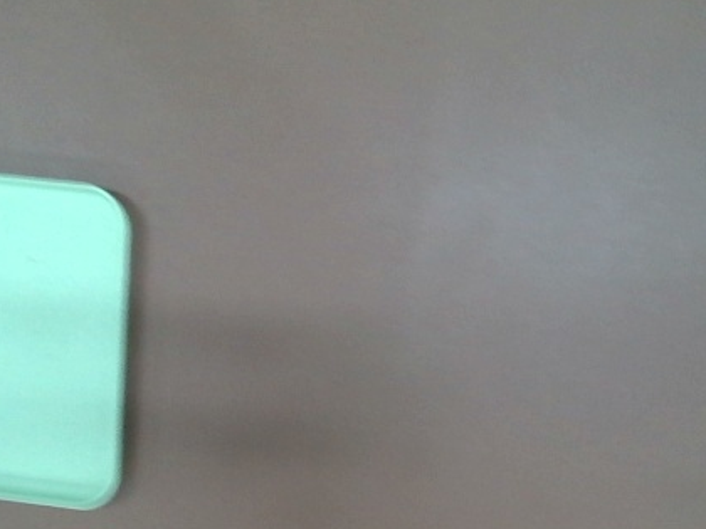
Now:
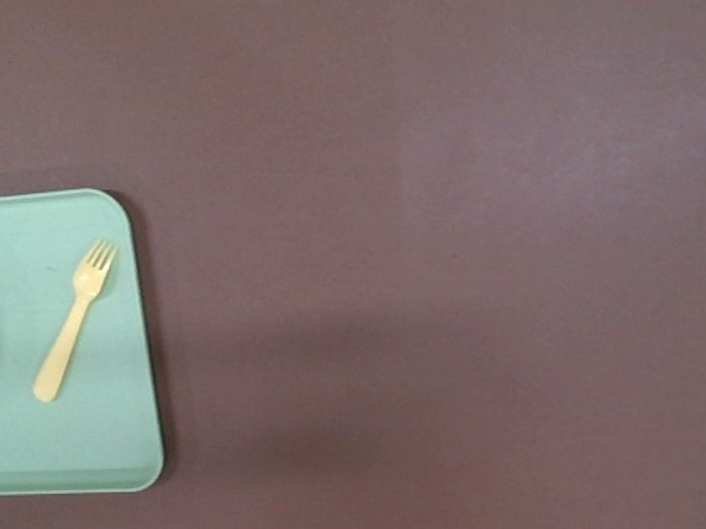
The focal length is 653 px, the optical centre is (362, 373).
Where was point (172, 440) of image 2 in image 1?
[131, 459]
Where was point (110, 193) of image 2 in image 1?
[111, 193]
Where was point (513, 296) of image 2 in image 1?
[507, 373]
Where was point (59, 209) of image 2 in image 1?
[55, 199]
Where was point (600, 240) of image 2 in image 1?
[600, 335]
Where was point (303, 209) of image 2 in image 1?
[313, 249]
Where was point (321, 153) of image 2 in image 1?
[343, 197]
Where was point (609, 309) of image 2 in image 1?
[597, 402]
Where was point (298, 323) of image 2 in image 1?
[287, 362]
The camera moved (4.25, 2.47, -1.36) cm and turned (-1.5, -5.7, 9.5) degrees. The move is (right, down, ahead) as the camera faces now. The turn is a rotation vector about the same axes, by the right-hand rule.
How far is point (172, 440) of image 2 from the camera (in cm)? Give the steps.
In image 1: (131, 459)
Lens distortion: small
Without the rotation = (131, 459) rotated by (1.5, 5.7, -9.5) degrees = (217, 470)
Disparity in x = 217 - 172 = 45 px
Pixels from centre = 217 - 362 = -145 px
Depth = (focal length * move right - pixels from centre * move ahead) / disparity = (653 * 4.25 - (-145) * (-1.36)) / 45 = (2775.25 - 197.2) / 45 = 2578.05 / 45 = 57.3 cm
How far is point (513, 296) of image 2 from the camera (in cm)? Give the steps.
In image 1: (507, 373)
Lens distortion: small
Without the rotation = (507, 373) rotated by (1.5, 5.7, -9.5) degrees = (573, 326)
Disparity in x = 573 - 513 = 60 px
Pixels from centre = 573 - 362 = 211 px
Depth = (focal length * move right - pixels from centre * move ahead) / disparity = (653 * 4.25 - 211 * (-1.36)) / 60 = (2775.25 - (-286.96)) / 60 = 3062.21 / 60 = 51.0 cm
